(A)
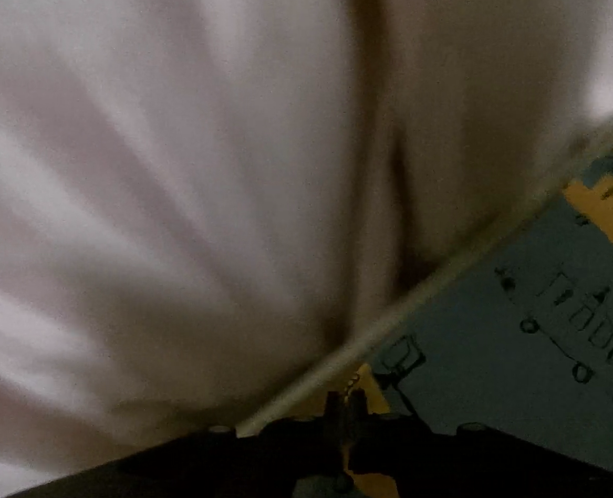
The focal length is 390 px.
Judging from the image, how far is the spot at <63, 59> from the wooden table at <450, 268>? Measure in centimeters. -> 23.7
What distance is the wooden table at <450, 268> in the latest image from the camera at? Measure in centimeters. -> 24.0
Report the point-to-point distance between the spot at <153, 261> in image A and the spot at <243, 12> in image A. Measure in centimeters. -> 12.3
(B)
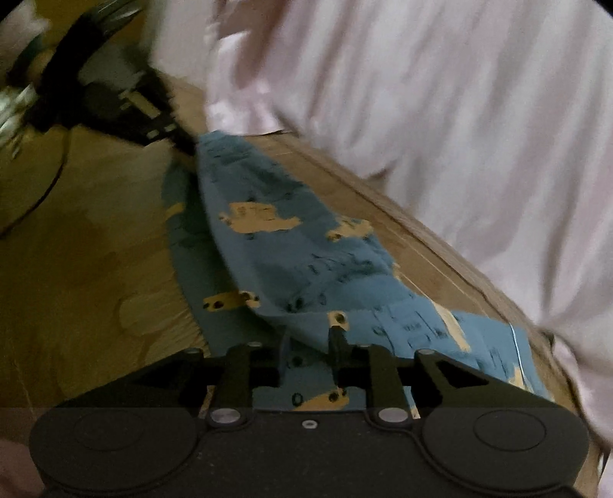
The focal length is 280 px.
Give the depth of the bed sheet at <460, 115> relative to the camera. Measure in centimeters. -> 34.4
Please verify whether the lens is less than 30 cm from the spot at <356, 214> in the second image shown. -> no
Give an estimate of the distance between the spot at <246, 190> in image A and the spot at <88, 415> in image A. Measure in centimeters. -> 14.6
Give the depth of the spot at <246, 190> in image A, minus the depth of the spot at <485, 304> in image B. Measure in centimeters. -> -14.0
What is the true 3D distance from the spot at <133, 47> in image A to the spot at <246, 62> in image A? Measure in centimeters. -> 5.2
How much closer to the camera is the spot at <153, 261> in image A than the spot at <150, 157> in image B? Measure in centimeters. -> 13.5
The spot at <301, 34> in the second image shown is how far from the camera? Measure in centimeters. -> 41.0
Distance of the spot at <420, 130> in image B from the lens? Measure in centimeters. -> 40.3
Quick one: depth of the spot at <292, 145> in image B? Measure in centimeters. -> 48.6
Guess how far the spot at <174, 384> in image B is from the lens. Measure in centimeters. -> 6.5
